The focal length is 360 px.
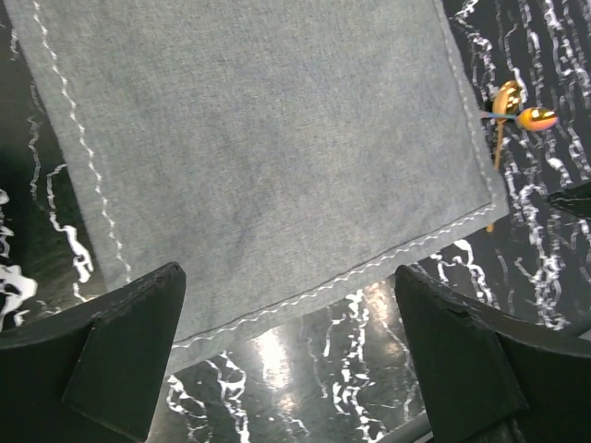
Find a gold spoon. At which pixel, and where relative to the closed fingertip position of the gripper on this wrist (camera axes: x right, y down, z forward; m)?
(503,111), offset (0.289, -0.177, 0.345)

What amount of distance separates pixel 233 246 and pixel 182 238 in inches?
1.98

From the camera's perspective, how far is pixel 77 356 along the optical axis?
73mm

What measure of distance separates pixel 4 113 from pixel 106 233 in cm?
13.1

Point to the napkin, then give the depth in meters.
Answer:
(259, 157), 0.381 meters

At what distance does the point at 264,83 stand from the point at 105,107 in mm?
160

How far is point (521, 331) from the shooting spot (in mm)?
81

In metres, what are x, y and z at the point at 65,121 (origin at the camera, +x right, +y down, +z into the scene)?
(-0.210, -0.094, 0.322)

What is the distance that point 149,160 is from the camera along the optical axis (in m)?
0.344

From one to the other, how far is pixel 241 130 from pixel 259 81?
60 millimetres

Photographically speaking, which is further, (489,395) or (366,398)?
(366,398)

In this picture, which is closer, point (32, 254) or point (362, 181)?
point (32, 254)

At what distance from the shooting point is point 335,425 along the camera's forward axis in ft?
1.293

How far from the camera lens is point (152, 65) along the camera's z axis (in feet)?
1.151

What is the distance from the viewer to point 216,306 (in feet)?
1.174

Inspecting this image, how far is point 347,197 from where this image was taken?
1.360ft

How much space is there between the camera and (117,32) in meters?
0.342

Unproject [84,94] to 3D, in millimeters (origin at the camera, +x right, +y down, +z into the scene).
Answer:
(-196, -120, 329)
